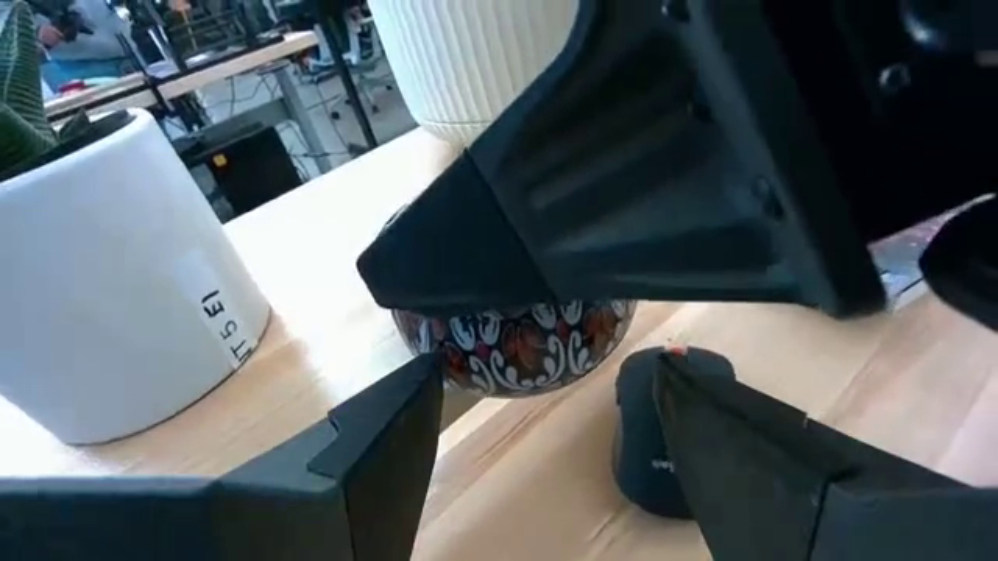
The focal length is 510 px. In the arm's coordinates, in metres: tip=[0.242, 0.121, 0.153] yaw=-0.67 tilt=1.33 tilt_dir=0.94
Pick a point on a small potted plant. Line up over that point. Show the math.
Small potted plant: pixel (136, 310)
Going straight down, the gripper lands at: (550, 373)
Gap right in the picture ≈ -0.108 m
Gap up in the picture ≈ 0.027 m
Picture right, in the arm's axes = (cos(yaw), sin(yaw)) = (cos(-0.67), sin(-0.67)) = (0.784, -0.621)
Picture up, in the arm's axes = (-sin(yaw), cos(yaw)) = (0.621, 0.784)
Move = gap right × picture right + gap up × picture up = -0.108 × (0.784, -0.621) + 0.027 × (0.621, 0.784) = (-0.068, 0.088) m
New position = tip + move = (0.242, 0.121) + (-0.068, 0.088) = (0.174, 0.209) m
Distance to move = √((-0.068)² + 0.088²) = 0.111 m
Already lined up (within 0.02 m)? 0.111 ≥ 0.02, so no
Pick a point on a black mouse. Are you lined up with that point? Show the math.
Black mouse: pixel (646, 477)
Going straight down, the gripper lands at: (550, 373)
Gap right in the picture ≈ 0.032 m
Gap up in the picture ≈ 0.061 m (as if seen from straight overhead; perspective puts the point's pixel below the landing spot)
Picture right, in the arm's axes = (cos(yaw), sin(yaw)) = (cos(-0.67), sin(-0.67)) = (0.784, -0.621)
Picture up, in the arm's axes = (-sin(yaw), cos(yaw)) = (0.621, 0.784)
Move = gap right × picture right + gap up × picture up = 0.032 × (0.784, -0.621) + 0.061 × (0.621, 0.784) = (0.063, 0.028) m
New position = tip + move = (0.242, 0.121) + (0.063, 0.028) = (0.305, 0.149) m
Distance to move = √(0.063² + 0.028²) = 0.069 m
Lined up (within 0.02 m)? 0.069 ≥ 0.02, so no
